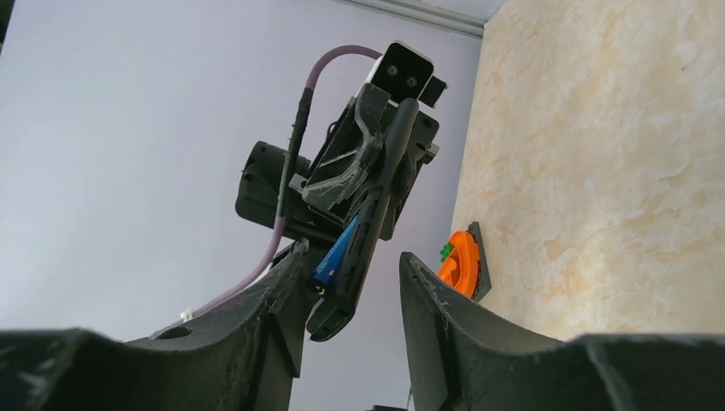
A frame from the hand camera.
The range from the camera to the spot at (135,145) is 28.3 inches.
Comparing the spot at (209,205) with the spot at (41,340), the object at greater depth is the spot at (209,205).
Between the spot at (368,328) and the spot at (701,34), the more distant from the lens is the spot at (368,328).
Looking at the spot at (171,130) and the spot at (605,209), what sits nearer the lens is the spot at (605,209).
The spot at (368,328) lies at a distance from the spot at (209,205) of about 16.0 inches.
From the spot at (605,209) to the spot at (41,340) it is 16.2 inches.
